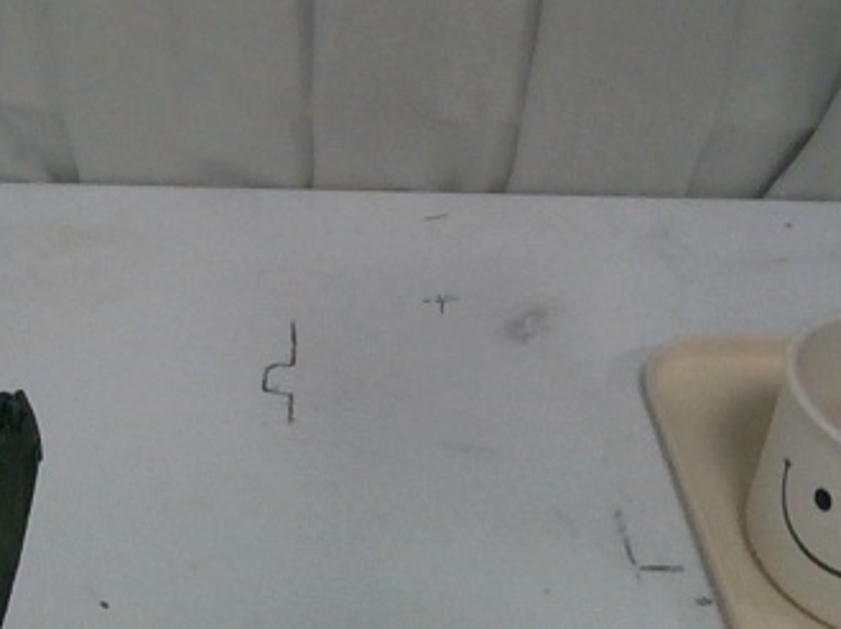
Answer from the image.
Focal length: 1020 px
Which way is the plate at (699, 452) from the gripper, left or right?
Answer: Right
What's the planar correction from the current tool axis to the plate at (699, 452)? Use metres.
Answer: 0.15 metres to the right / 0.25 metres down
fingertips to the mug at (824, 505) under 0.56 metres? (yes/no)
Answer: Yes
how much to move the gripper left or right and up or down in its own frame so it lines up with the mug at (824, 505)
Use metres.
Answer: 0.16 metres to the right / 0.20 metres down
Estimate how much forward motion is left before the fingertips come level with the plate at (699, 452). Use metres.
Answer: 0.25 metres
